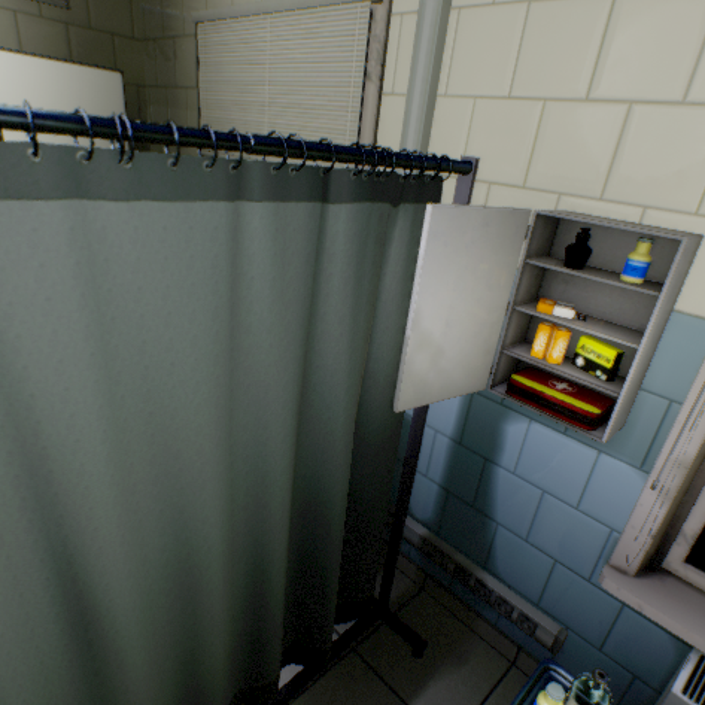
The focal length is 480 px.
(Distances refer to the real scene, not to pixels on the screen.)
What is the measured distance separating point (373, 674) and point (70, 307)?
1.86m

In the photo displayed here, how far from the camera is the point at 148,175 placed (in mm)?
758

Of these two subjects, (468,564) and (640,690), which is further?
(468,564)

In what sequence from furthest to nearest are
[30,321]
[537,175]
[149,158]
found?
[537,175] > [149,158] > [30,321]

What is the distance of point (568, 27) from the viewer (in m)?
1.41

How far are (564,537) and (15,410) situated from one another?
1.72 metres

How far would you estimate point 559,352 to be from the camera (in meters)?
1.48

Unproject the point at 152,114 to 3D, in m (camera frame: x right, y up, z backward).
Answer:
(-1.31, 1.56, -3.29)

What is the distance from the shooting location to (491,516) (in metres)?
1.92

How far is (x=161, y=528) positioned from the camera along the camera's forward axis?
1.02m

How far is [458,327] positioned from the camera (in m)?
1.41

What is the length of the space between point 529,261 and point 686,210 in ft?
1.33

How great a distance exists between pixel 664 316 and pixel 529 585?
1.18m

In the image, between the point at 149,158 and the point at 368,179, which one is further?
the point at 368,179

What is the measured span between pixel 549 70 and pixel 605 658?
78.8 inches

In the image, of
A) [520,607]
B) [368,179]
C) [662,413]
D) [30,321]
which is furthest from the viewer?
[520,607]

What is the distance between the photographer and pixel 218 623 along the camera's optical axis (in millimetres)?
1224

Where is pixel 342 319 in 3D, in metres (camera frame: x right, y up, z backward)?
(-0.02, 0.08, -1.18)

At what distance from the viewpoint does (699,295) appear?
129cm

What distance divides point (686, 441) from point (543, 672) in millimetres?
761

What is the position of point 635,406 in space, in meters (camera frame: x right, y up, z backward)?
(0.88, -0.17, -1.45)

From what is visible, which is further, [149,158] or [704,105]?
[704,105]

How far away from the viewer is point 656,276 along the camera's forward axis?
1.35 metres
